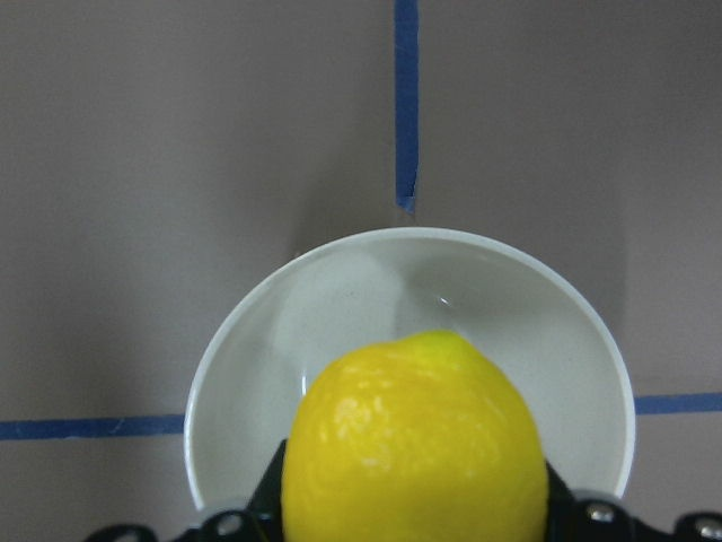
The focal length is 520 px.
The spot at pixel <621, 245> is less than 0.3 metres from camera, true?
Yes.
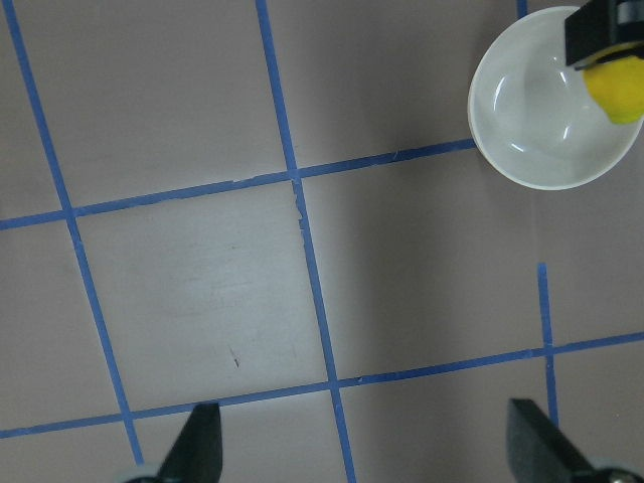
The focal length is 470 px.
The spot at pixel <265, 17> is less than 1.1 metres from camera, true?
Yes.
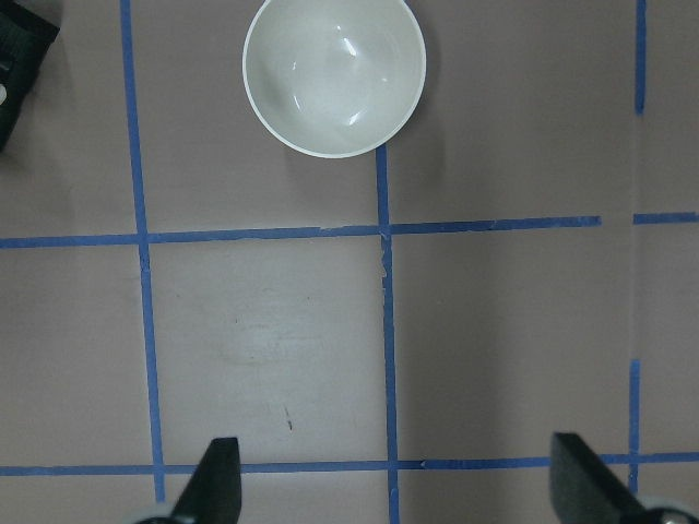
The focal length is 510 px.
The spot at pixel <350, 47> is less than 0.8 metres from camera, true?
Yes.
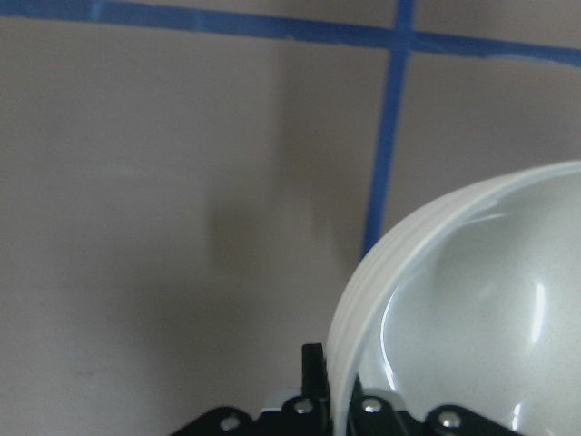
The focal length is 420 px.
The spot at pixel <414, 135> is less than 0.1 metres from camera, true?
No.
